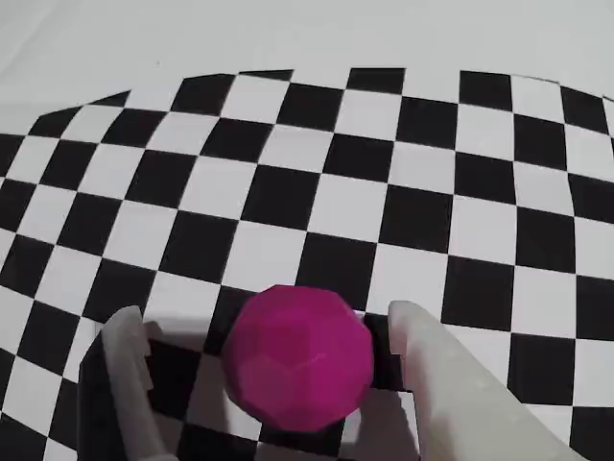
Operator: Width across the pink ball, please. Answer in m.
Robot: 0.033 m.
